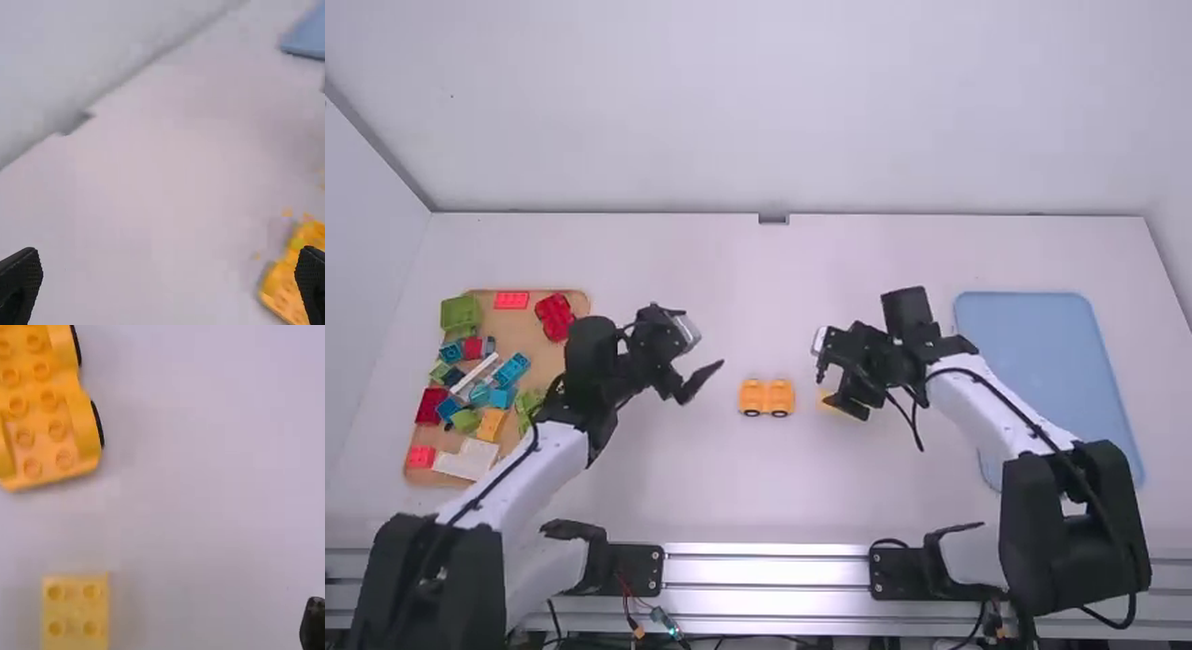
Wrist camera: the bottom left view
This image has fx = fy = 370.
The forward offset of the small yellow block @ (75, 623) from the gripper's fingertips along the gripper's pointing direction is 5 centimetres.
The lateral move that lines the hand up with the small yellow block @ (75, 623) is 2 centimetres left.
